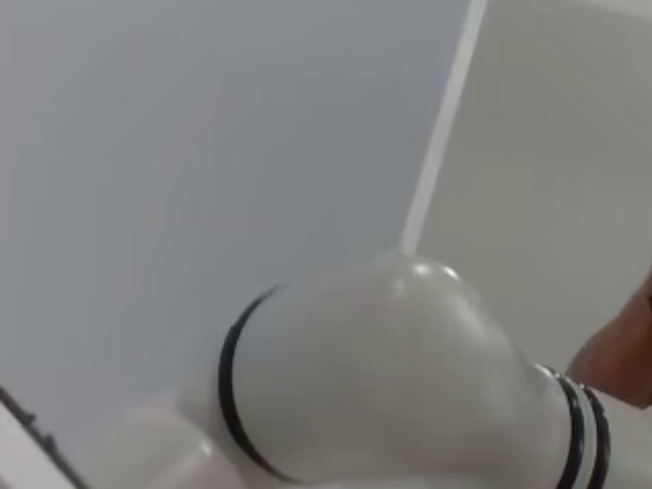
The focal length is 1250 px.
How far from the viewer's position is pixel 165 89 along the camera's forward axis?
0.895 meters

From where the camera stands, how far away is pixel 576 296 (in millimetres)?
2065

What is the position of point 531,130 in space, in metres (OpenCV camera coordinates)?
(0.360, -0.201, 2.185)

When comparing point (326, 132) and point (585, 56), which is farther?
point (585, 56)

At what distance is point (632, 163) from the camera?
2.165m

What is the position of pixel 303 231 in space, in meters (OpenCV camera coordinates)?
(-0.015, -0.009, 0.855)

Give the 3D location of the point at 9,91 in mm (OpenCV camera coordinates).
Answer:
(-221, -107, 894)

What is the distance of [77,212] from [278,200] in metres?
0.136

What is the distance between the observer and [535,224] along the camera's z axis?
2.109 metres

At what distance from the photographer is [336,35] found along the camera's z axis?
91.2 cm

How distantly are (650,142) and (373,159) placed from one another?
142.0 centimetres

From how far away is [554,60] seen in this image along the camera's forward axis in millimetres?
2250

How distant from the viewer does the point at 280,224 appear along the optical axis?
857mm

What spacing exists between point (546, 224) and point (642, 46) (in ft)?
1.372

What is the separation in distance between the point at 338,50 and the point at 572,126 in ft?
4.443

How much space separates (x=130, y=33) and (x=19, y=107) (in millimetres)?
95

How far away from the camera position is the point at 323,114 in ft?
2.914

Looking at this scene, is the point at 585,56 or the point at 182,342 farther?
the point at 585,56

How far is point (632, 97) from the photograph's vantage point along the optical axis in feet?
7.292

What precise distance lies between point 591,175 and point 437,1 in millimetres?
1286
